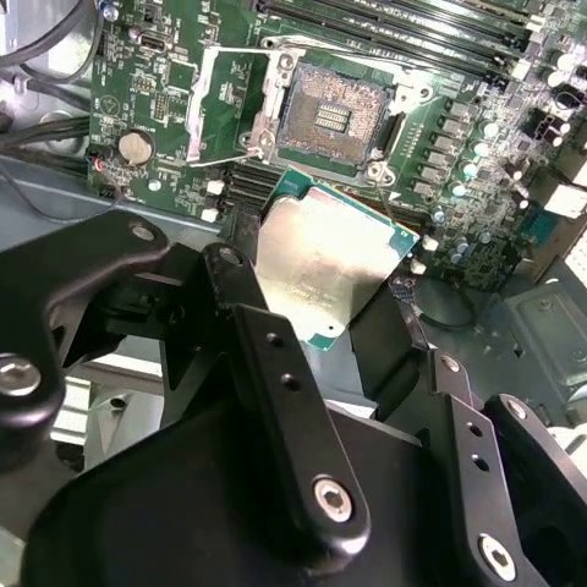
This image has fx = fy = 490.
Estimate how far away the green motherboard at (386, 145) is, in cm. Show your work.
Real span ≈ 30.1 cm
Endpoints: (92, 145), (586, 145)
Span in pixels = 586 - 92 = 494 px
Depth = focal length × real span / span in pixels = 490 × 30.1 / 494 = 29.9 cm
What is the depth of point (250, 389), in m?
0.08
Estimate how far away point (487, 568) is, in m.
0.07
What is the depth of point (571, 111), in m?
0.28
